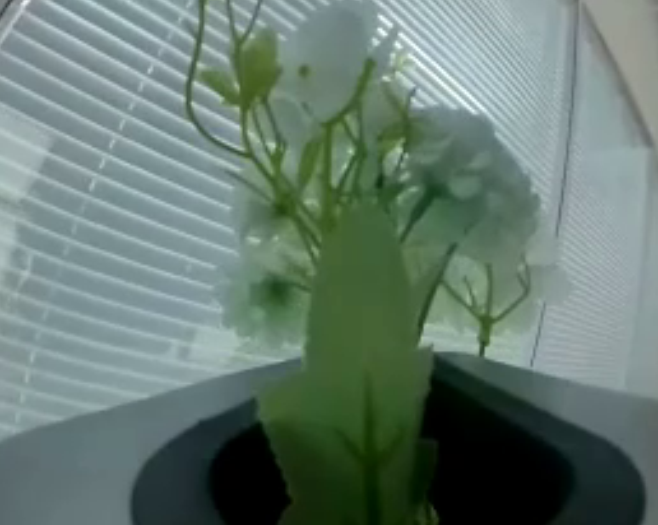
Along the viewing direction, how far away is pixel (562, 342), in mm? about 1074 mm
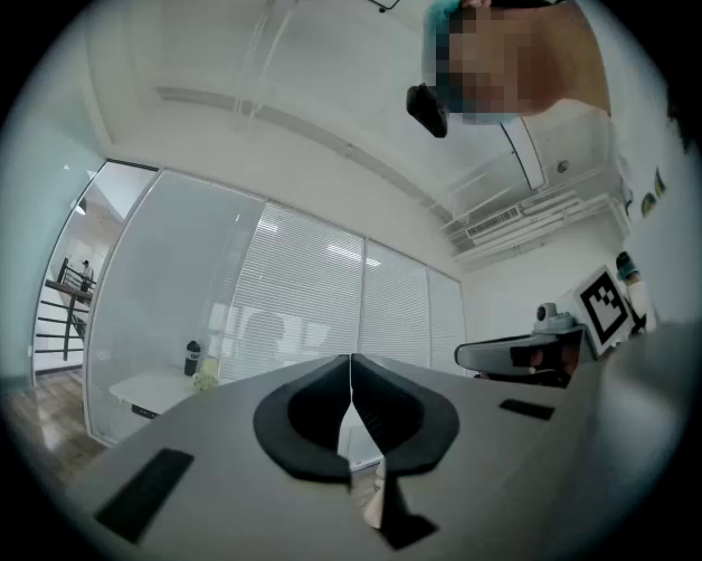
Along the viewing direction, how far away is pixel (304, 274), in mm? about 1535 mm
